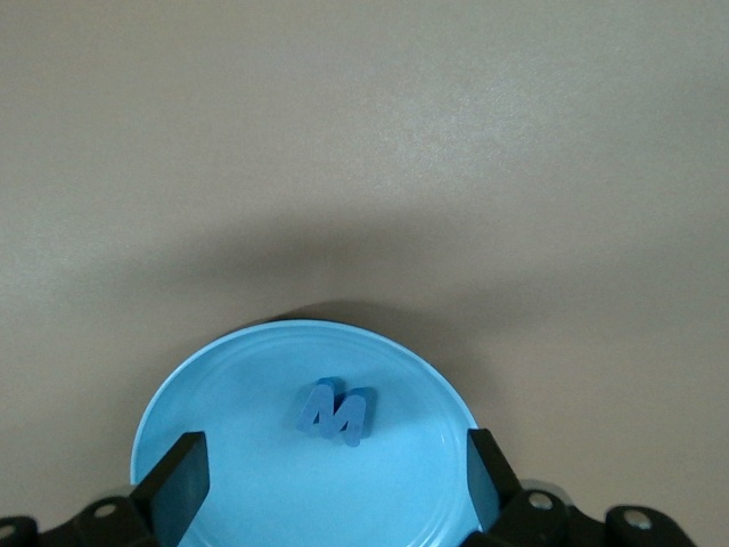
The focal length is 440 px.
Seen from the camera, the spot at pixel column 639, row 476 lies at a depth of 10.3 in.
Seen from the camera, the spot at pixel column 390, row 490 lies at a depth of 10.4 in.
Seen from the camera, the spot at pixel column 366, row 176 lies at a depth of 9.2 in.
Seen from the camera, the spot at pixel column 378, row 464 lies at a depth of 10.3 in.
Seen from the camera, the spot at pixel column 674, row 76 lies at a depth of 8.7 in.
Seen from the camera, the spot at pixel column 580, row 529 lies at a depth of 4.0 in.
